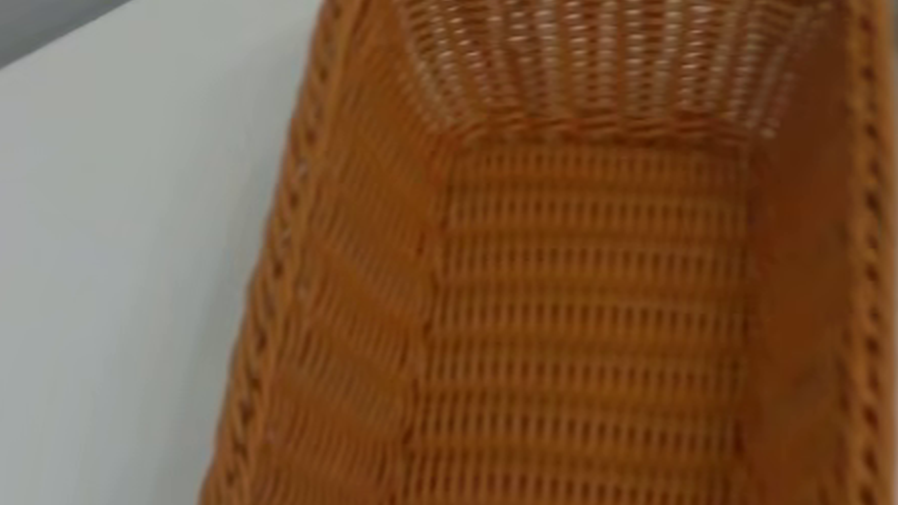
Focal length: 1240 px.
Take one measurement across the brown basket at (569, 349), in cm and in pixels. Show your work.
True size: about 20.4 cm
Opposite edges: (234, 356), (896, 380)
Size in pixels = sqrt((896 - 234)^2 + (380 - 356)^2) = 662 px
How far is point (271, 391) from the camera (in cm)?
40.1
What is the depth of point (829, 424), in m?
0.379
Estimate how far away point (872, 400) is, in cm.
36.8
